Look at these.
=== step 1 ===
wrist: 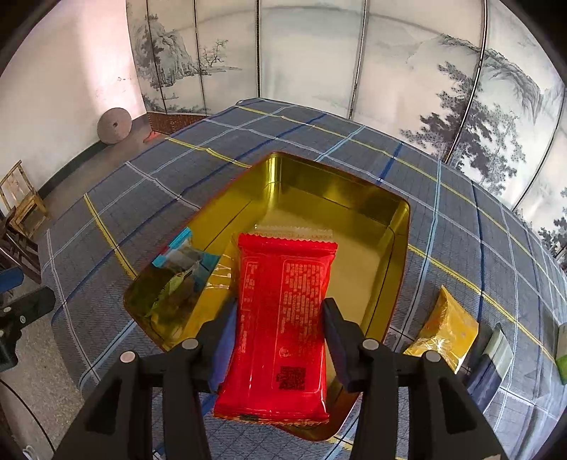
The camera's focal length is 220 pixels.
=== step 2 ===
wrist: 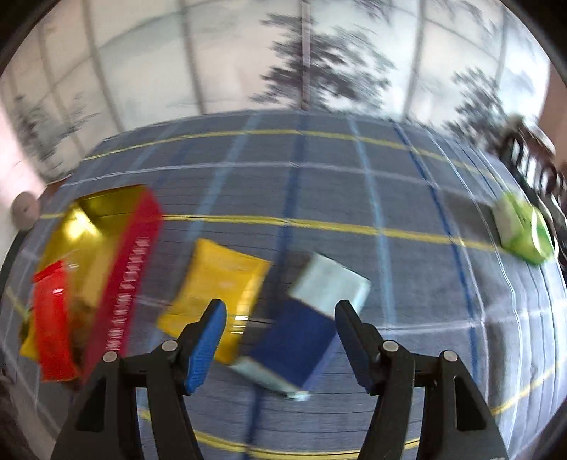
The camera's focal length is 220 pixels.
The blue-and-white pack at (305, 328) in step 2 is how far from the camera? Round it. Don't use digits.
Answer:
Fifteen centimetres.
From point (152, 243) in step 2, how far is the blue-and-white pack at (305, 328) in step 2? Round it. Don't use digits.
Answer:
Nineteen centimetres.
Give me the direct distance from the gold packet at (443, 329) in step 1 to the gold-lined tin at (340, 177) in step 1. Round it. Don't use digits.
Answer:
Nineteen centimetres.
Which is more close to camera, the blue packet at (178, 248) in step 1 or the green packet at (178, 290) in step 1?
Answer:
The green packet.
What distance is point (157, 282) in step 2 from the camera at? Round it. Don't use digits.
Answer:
Twenty centimetres.
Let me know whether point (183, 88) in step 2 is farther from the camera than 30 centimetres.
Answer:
Yes.
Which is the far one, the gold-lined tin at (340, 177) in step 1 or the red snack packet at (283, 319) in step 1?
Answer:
The gold-lined tin.
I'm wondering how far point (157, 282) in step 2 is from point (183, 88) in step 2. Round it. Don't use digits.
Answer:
Ninety-eight centimetres.
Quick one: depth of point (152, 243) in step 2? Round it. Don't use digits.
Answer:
Twenty-two centimetres.
